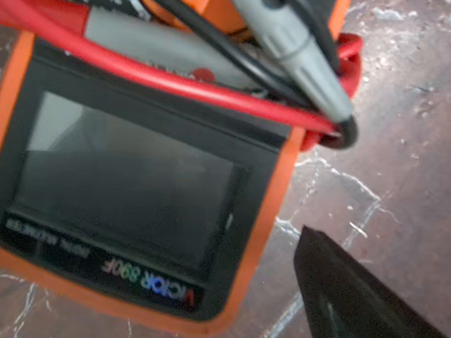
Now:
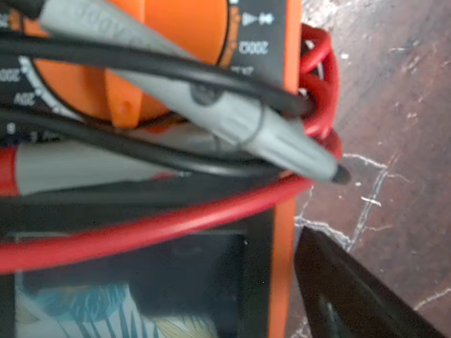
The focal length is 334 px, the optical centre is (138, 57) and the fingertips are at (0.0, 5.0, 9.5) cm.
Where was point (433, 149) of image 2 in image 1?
[427, 196]
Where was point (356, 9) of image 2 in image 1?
[386, 39]
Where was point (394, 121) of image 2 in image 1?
[396, 156]
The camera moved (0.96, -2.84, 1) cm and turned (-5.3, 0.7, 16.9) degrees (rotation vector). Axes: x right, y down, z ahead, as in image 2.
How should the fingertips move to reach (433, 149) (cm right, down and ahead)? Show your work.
Same point in image 1: (427, 196)
Lens distortion: small
Without the rotation = (427, 196) rotated by (5.3, -0.7, -16.9) degrees = (436, 75)
Shift in y = 75 - 149 = -74 px
Pixels from centre = 75 - 57 = 18 px
Depth = (focal length × move down - pixels from centre × move ahead) / shift = (334 × (-2.84) - 18 × 1) / (-74) = (-948.56 - 18) / (-74) = -966.56 / (-74) = 13.1 cm
Right of the camera ≈ 11.6 cm
Down from the camera ≈ 3.4 cm
Offset = (right, down, depth) - fingertips = (11.6, 3.4, 13.1) - (0.0, 5.0, 9.5) = (11.6, -1.6, 3.6) cm
If I closed now, would that point be between the fingertips? no
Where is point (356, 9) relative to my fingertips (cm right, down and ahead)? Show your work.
Same point in image 1: (386, 39)
Lens distortion: small
Without the rotation = (386, 39) rotated by (5.3, -0.7, -16.9) degrees = (364, -63)
Shift in y = -63 - 9 = -72 px
Pixels from centre = -63 - 57 = -120 px
Depth = (focal length × move down - pixels from centre × move ahead) / shift = (334 × (-2.84) - (-120) × 1) / (-72) = (-948.56 - (-120)) / (-72) = -828.56 / (-72) = 11.5 cm
Right of the camera = (x - centre x) × depth / focal length = (356 - 138) × 11.5 / 334 = 7.5 cm
Down from the camera = (y - centre y) × depth / focal length = (9 - 57) × 11.5 / 334 = -1.7 cm
Offset = (right, down, depth) - fingertips = (7.5, -1.7, 11.5) - (0.0, 5.0, 9.5) = (7.5, -6.7, 2.0) cm
If I closed now, would that point be between the fingertips? no
